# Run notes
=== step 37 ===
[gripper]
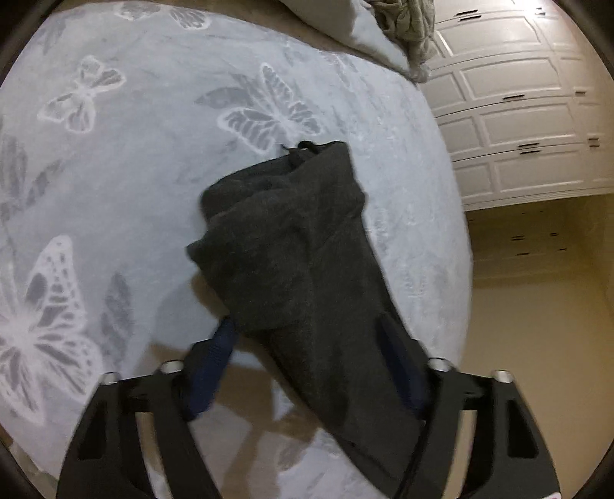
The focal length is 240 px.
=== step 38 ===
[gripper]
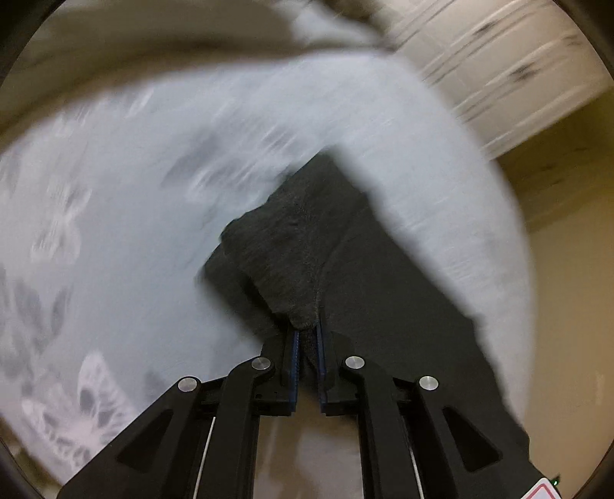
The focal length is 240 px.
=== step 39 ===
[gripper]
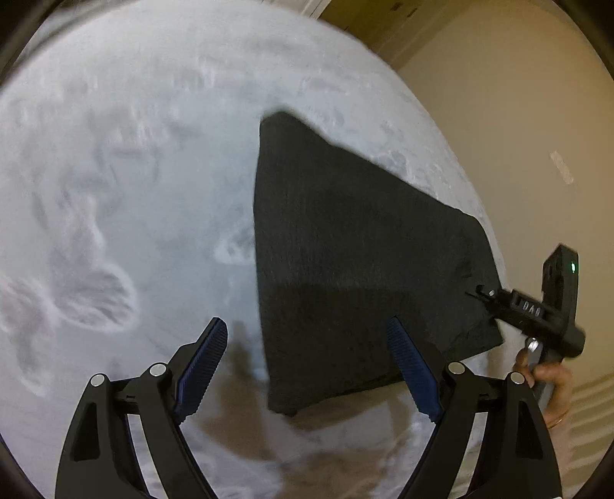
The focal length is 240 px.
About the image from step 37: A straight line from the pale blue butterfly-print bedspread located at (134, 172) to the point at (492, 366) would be 2466 mm long.
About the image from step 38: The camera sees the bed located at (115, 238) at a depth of 121 mm.
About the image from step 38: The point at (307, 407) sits 150 mm from the camera.
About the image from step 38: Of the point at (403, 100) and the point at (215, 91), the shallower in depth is the point at (215, 91).
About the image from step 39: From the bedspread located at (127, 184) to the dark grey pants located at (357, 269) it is 190 mm.
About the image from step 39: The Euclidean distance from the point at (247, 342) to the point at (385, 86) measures 737 mm.
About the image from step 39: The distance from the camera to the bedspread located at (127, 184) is 125 mm.
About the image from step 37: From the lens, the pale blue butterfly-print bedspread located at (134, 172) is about 105 mm away.
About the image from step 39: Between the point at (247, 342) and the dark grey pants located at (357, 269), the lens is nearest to the point at (247, 342).
